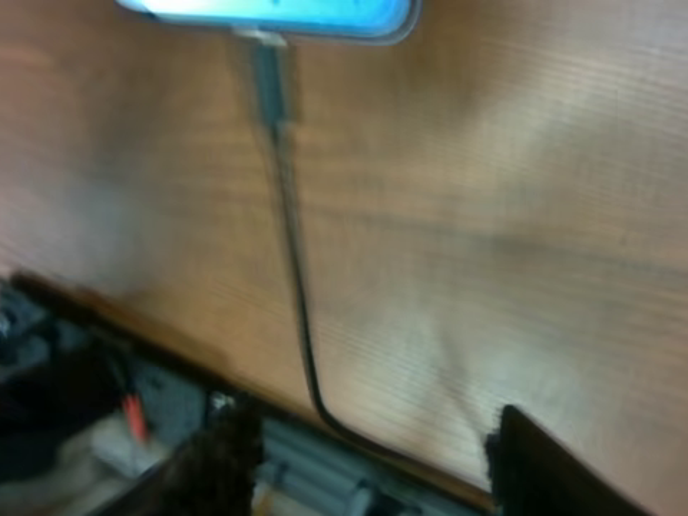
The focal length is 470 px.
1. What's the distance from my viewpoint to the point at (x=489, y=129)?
0.26 meters
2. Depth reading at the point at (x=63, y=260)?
0.44 meters
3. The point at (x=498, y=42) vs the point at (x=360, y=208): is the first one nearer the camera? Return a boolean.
True
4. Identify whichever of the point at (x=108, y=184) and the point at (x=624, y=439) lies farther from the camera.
The point at (x=108, y=184)
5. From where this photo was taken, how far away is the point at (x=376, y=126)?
0.29 meters
